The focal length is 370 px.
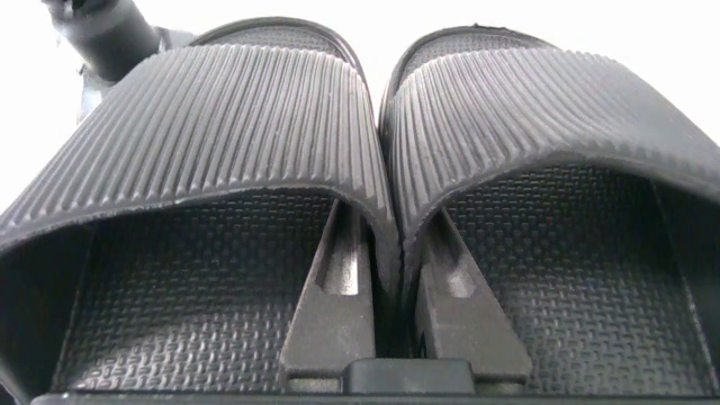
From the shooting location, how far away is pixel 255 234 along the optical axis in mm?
113

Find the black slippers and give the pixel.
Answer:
(248,113)
